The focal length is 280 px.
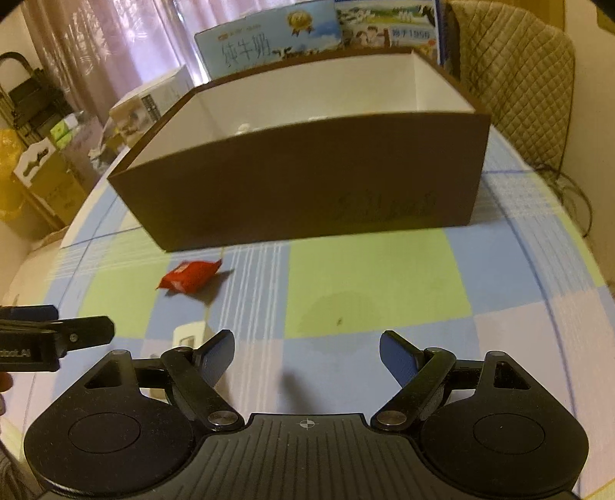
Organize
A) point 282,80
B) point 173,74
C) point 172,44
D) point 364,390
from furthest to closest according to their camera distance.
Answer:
point 172,44 → point 173,74 → point 282,80 → point 364,390

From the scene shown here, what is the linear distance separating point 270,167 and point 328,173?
44 millimetres

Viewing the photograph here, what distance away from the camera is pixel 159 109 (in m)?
0.502

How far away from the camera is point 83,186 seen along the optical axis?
3.056ft

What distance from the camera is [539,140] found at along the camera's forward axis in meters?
0.570

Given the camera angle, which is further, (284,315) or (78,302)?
(78,302)

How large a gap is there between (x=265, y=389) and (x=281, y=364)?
0.023 metres

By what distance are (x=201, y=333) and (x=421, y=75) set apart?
39.8cm

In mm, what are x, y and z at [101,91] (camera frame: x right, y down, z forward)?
(-1257, -1069, 1180)

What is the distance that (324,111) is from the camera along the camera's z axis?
39.7 centimetres

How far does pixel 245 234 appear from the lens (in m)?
0.281

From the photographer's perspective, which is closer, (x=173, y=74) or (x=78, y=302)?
(x=78, y=302)

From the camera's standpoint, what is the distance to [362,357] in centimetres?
19.8

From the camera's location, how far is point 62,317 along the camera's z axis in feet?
0.974

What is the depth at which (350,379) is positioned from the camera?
0.190 metres

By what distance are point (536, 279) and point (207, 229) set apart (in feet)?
1.039

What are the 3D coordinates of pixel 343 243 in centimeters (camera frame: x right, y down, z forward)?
(3.4, -2.1, 26.6)

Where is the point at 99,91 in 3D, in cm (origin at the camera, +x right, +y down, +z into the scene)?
(-127.0, -107.1, 117.5)

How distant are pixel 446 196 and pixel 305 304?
0.150 meters

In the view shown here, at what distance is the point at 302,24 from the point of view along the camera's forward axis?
40.4 centimetres

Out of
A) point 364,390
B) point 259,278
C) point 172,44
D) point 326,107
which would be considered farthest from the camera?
point 172,44
